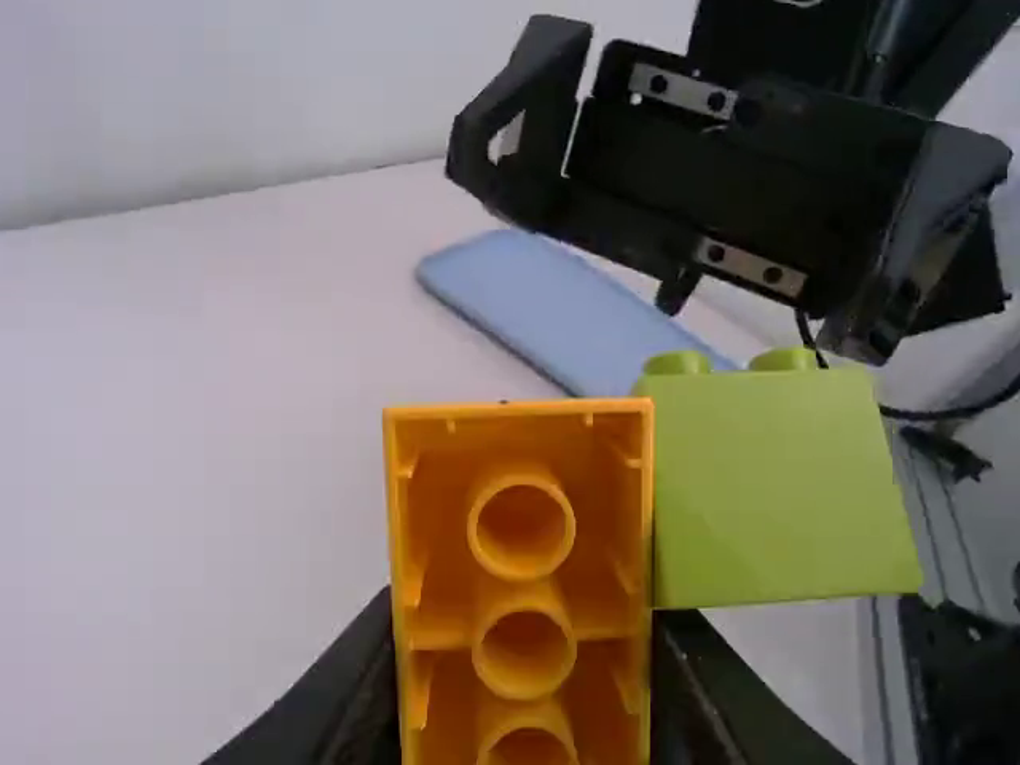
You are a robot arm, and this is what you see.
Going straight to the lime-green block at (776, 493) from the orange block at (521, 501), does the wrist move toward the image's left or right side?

right

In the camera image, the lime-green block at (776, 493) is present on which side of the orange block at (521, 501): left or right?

right

